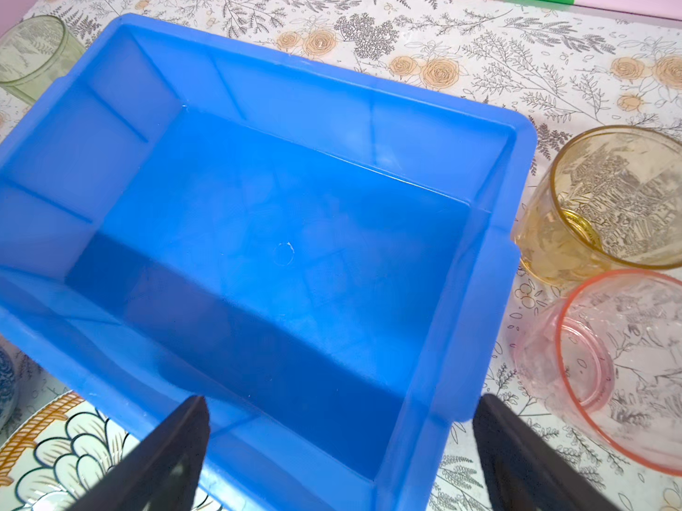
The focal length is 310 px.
- If an object sitting exactly at the photo's centre swapped places with the blue plastic bin at (233,223), which way would that object move, left or right?
- left
- If x were measured leftward from the right edge, which of the petal-patterned round plate at (65,448) and the image centre would have the higher x, the centre or the object?
- the object
- After a horizontal flip of this frame, like a selfie preview, where would the petal-patterned round plate at (65,448) appear: right or left?
- right
